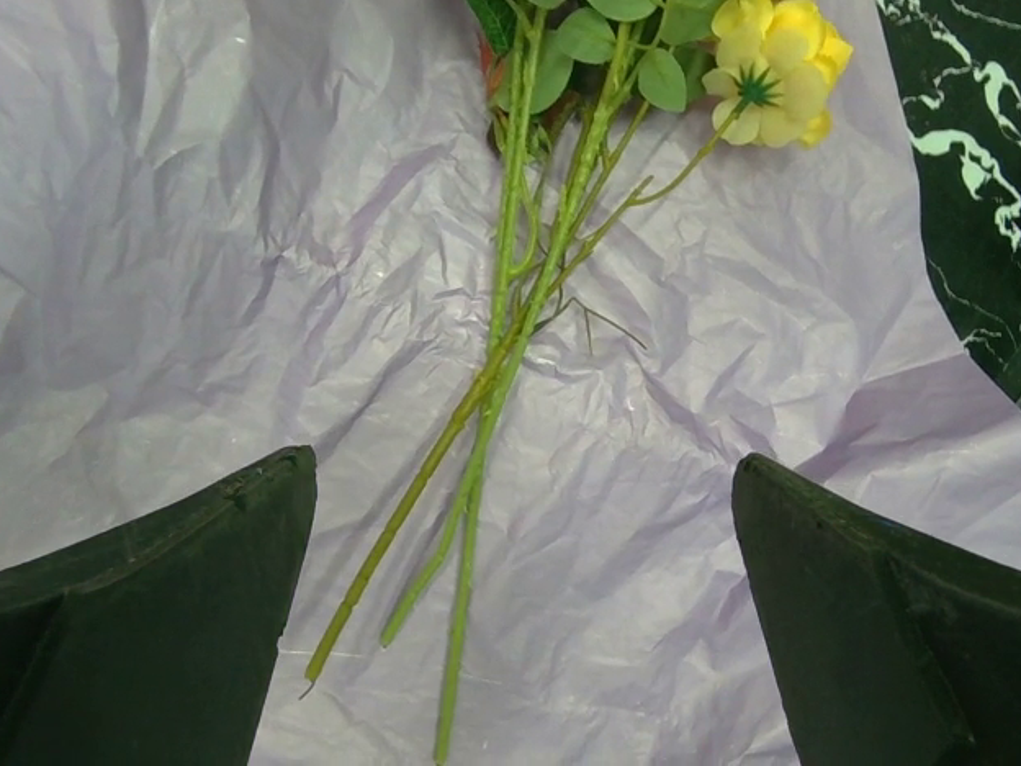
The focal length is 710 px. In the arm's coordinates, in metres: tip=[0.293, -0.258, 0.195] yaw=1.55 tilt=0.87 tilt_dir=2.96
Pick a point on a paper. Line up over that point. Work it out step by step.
Paper: pixel (175, 167)
Going straight down, the gripper lands at: (457, 413)
Gap right in the picture ≈ -0.106 m
Gap up in the picture ≈ 0.093 m
Picture right, in the arm's axes = (cos(yaw), sin(yaw)) = (cos(1.55), sin(1.55)) = (0.021, 1.000)
Picture up, in the arm's axes = (-sin(yaw), cos(yaw)) = (-1.000, 0.021)
Move = gap right · picture right + gap up · picture up = -0.106 · (0.021, 1.000) + 0.093 · (-1.000, 0.021) = (-0.095, -0.104) m
Target = tip + move = (0.293, -0.258) + (-0.095, -0.104) = (0.198, -0.362) m
Length of the move = √((-0.095)² + (-0.104)²) = 0.141 m
Lined up already (within 0.02 m)? 0.141 ≥ 0.02, so no
